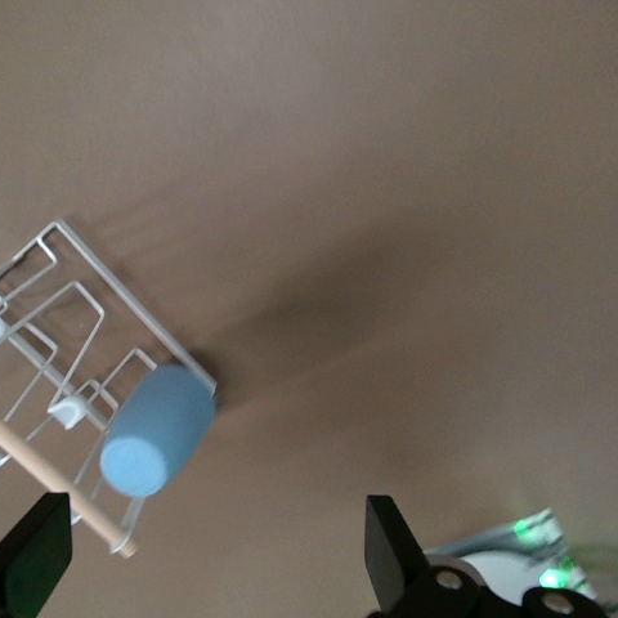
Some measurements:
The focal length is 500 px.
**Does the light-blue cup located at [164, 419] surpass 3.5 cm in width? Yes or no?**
yes

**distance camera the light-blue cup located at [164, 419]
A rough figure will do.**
approx. 0.40 m

